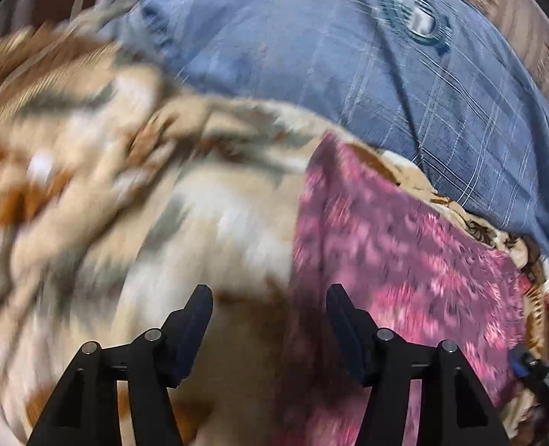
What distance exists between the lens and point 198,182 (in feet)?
0.57

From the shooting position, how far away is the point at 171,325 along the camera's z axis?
7.8 centimetres

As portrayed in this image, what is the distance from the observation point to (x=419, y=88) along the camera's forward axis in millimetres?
280

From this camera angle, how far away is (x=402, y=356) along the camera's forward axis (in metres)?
0.06

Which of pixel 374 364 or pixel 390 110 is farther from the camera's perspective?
pixel 390 110

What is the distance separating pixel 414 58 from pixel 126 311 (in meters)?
0.47

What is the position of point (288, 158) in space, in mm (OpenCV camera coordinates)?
(16, -73, 257)

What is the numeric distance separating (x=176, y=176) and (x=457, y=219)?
42.4 cm

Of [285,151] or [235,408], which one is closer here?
[235,408]

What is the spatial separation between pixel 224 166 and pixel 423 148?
0.33 metres

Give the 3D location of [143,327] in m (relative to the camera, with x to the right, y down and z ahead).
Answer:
(-0.080, 0.064, 0.116)

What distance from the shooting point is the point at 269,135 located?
26.5 centimetres

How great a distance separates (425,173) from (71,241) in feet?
1.56

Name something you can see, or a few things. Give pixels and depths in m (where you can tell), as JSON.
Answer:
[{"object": "large blue plaid pillow", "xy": [394, 75], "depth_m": 0.279}, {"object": "purple-pink flowered cloth", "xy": [401, 252]}]

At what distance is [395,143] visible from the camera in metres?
0.33

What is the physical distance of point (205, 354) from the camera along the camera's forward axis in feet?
0.39

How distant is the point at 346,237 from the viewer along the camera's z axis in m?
0.18
